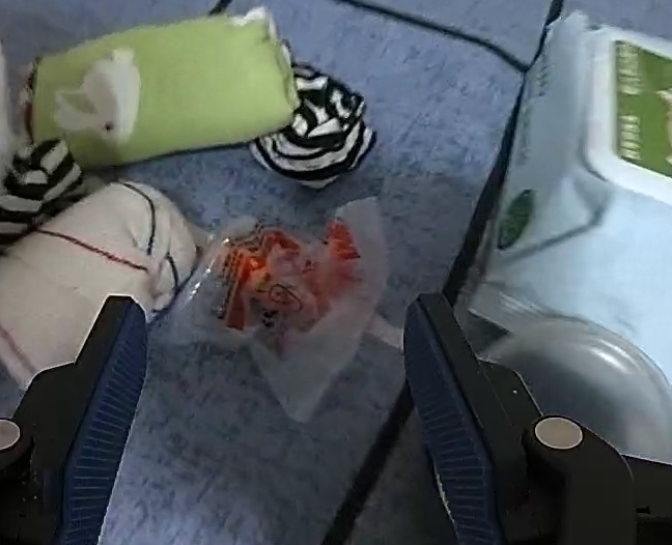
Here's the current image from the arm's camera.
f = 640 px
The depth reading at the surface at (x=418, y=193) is 10 in.
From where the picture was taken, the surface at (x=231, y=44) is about 9 in away.
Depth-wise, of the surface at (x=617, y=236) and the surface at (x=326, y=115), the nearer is the surface at (x=617, y=236).
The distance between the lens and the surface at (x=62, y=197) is 8 in.
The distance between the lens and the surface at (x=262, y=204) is 10 in.
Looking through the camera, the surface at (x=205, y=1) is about 12 in away.
